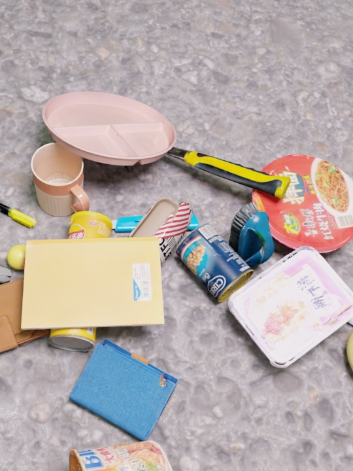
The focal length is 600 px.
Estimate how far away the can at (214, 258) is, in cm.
97.4
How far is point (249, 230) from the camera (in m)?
0.931
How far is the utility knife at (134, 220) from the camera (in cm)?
103.0
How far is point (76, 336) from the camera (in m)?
0.905
